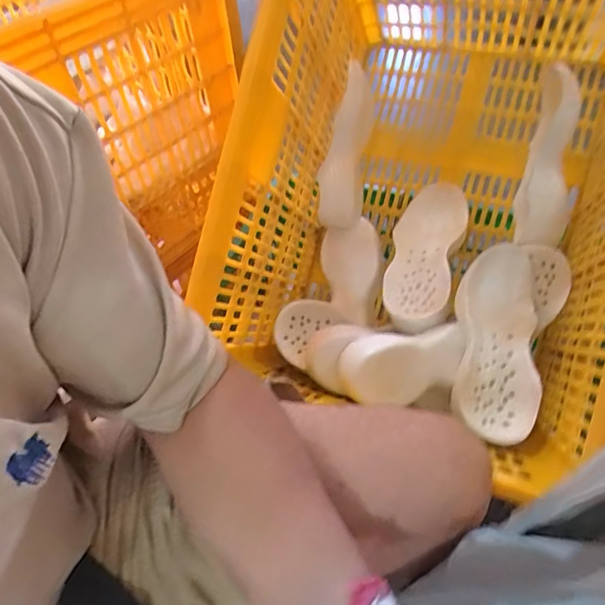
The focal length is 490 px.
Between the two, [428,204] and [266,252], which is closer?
[266,252]

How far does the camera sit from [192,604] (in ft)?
1.120

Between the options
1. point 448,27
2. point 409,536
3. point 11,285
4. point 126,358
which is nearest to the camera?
point 11,285

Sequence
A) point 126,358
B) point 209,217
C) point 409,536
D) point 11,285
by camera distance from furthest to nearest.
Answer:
point 209,217
point 409,536
point 126,358
point 11,285

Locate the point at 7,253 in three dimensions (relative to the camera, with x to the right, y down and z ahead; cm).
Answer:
(-12.2, -2.1, 20.4)

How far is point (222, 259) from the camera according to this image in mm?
612

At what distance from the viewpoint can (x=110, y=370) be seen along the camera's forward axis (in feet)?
0.899

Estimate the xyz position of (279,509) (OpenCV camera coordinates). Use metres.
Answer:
(-0.015, 0.132, 0.312)

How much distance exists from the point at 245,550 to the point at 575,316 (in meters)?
0.568

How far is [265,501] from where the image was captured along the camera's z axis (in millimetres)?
315

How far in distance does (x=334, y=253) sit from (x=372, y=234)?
0.078 metres

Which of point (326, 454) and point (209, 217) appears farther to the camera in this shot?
point (209, 217)

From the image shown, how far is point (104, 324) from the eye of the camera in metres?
0.260

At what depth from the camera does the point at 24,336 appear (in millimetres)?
226

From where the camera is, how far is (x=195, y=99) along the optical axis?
0.750m

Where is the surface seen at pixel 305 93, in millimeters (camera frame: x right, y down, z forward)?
(5, -297, 696)

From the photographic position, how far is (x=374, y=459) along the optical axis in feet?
1.163

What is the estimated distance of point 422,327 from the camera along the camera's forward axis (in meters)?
0.726

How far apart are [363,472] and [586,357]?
1.166 feet

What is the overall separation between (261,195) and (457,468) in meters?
0.437

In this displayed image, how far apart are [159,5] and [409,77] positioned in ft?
1.535

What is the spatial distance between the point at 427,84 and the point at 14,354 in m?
0.906

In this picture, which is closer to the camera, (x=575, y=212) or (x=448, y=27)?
(x=448, y=27)
